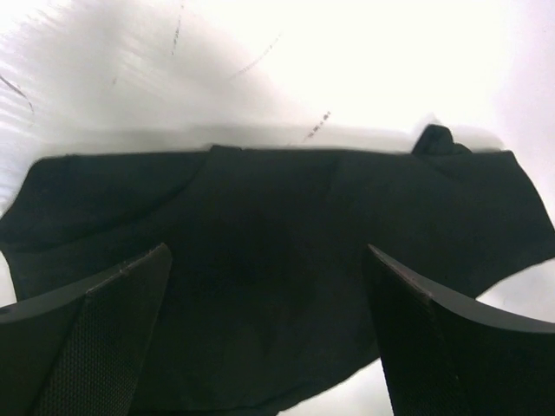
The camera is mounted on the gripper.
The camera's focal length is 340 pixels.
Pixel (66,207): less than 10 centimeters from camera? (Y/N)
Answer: N
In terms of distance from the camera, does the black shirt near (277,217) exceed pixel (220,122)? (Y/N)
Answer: Y
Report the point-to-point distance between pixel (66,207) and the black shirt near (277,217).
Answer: 10.7 centimeters
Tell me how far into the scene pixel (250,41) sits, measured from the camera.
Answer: 16.4 centimeters
